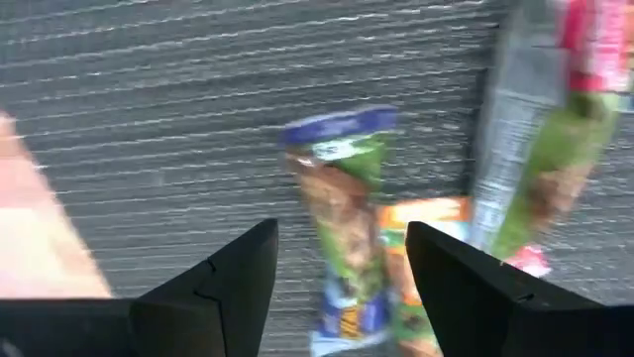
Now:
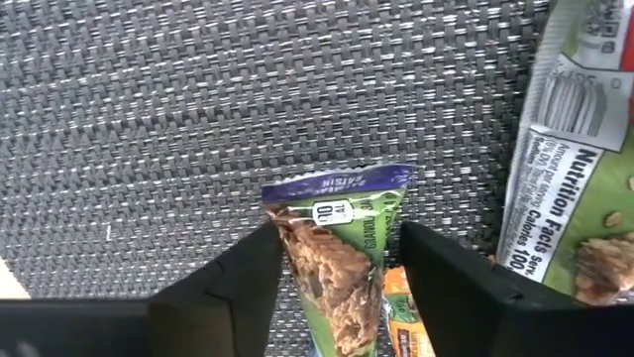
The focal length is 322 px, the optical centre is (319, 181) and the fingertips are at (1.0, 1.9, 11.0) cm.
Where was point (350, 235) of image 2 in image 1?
[351, 168]
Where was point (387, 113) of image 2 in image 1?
[380, 64]
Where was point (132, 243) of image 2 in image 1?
[179, 188]
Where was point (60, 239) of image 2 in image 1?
[116, 185]
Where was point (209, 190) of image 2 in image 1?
[241, 141]
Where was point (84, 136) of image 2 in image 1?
[129, 96]
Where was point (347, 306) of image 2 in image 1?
[352, 225]
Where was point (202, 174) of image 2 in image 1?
[233, 127]
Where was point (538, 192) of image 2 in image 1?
[503, 139]
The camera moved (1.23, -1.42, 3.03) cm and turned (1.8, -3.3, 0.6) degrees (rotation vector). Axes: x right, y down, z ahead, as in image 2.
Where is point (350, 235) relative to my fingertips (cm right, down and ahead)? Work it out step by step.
Same point in image 1: (351, 168)
Lens distortion: small
Corrected for the turn = (351, 168) rotated by (-1.8, 3.3, -0.6) degrees = (370, 178)
Parallax in y = 178 - 235 = -57 px
Pixels from centre = 178 - 181 = -3 px
Depth = (focal length * move down - pixels from centre * move ahead) / parallax = (322 * (-1.42) - (-3) * 3.03) / (-57) = (-457.24 - (-9.09)) / (-57) = -448.15 / (-57) = 7.9 cm
Right of the camera = (x - centre x) * depth / focal length = (350 - 319) * 7.9 / 322 = 0.8 cm
Down from the camera = (y - centre y) * depth / focal length = (235 - 181) * 7.9 / 322 = 1.3 cm
Offset = (right, down, depth) - fingertips = (0.8, 1.3, 7.9) - (1.0, 1.9, 11.0) = (-0.2, -0.6, -3.1) cm
Is that point where the fingertips would close? maybe
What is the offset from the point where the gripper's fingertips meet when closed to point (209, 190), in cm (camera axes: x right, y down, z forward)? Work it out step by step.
Same point in image 1: (241, 141)
Lens distortion: small
Corrected for the turn = (241, 141) rotated by (-1.8, 3.3, -0.6) degrees = (260, 152)
Parallax in x = 260 - 209 = 51 px
Pixels from centre = 260 - 319 = -59 px
Depth = (focal length * move right - pixels from centre * move ahead) / parallax = (322 * 1.23 - (-59) * 3.03) / 51 = (396.06 - (-178.77)) / 51 = 574.83 / 51 = 11.3 cm
Right of the camera = (x - centre x) * depth / focal length = (209 - 319) * 11.3 / 322 = -3.9 cm
Down from the camera = (y - centre y) * depth / focal length = (190 - 181) * 11.3 / 322 = 0.3 cm
Offset = (right, down, depth) - fingertips = (-3.9, 0.3, 11.3) - (1.0, 1.9, 11.0) = (-4.9, -1.6, 0.3) cm
Is that point where the fingertips would close? maybe
